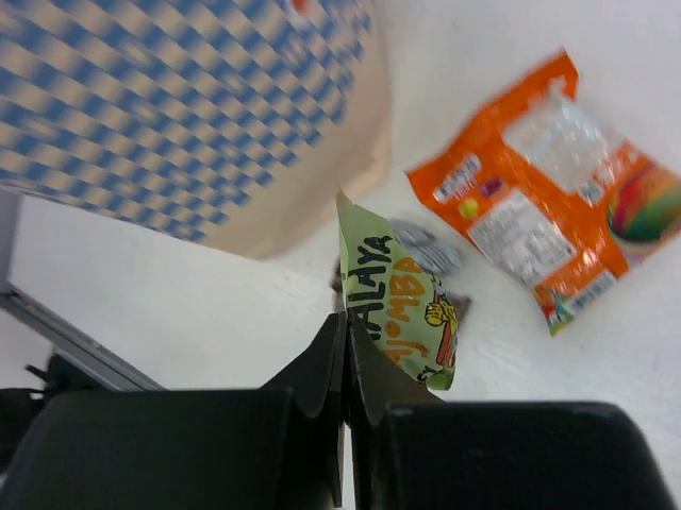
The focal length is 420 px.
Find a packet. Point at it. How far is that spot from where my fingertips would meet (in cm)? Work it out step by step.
Where the fingertips would meet: at (345, 311), depth: about 14.9 cm
Packet: at (561, 202), depth: about 26.1 cm
Forward = object depth - fingertip depth = 26.1 - 14.9 = 11.2 cm
Right of the fingertips: about 13.5 cm
Down from the fingertips: about -5.5 cm
Total distance = sqrt(forward^2 + right^2 + down^2) = sqrt(11.2^2 + 13.5^2 + (-5.5)^2) = 18.4 cm
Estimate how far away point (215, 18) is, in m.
0.210
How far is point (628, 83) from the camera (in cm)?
27.5
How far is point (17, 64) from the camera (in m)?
0.179
